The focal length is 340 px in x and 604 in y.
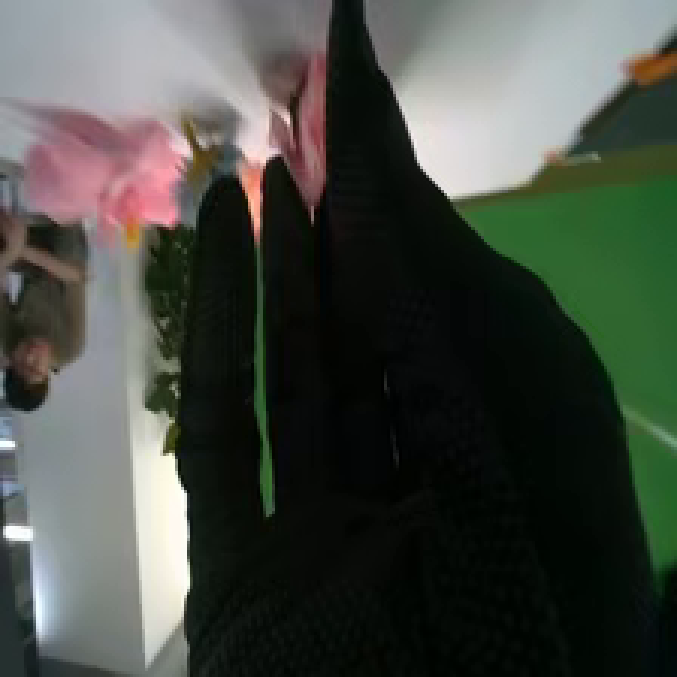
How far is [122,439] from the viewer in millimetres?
2872

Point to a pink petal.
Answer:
(306, 134)

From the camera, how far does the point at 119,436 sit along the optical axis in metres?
2.874

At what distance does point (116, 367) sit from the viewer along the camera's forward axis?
2859 millimetres

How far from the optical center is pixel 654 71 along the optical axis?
157mm

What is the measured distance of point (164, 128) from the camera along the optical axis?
16.1 centimetres

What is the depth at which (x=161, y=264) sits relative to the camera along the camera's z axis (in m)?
2.926

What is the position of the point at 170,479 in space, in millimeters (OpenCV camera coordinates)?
(-1625, 764, 3228)

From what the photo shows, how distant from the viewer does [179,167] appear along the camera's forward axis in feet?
0.582

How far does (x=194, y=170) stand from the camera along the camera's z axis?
0.548 ft

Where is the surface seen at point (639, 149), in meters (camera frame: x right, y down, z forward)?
(0.215, -0.076, 0.244)
